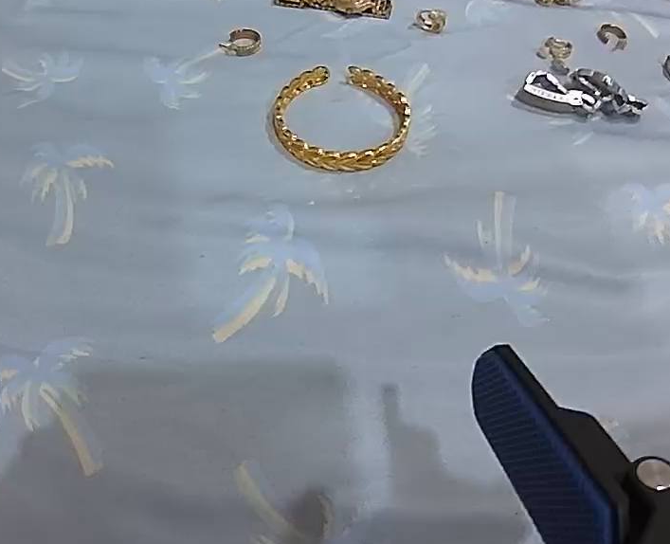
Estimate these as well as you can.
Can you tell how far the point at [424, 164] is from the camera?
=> 0.242 metres
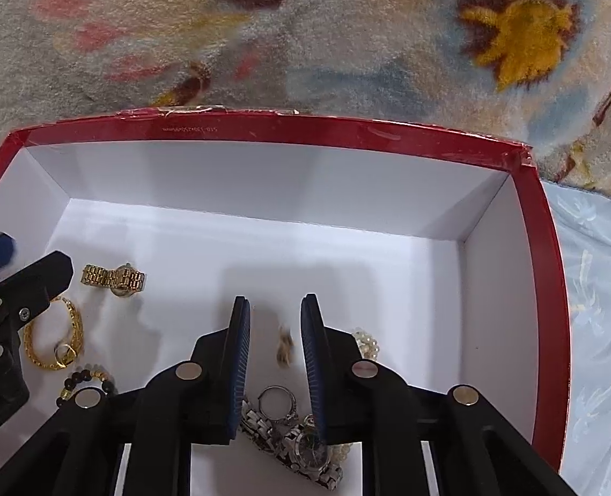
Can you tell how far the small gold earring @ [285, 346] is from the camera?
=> 0.179 metres
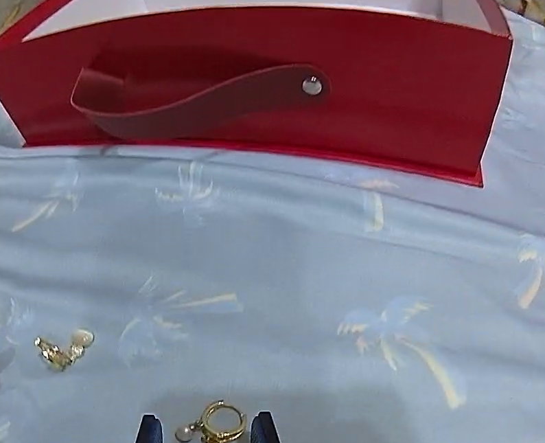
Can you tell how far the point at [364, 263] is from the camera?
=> 0.180 metres
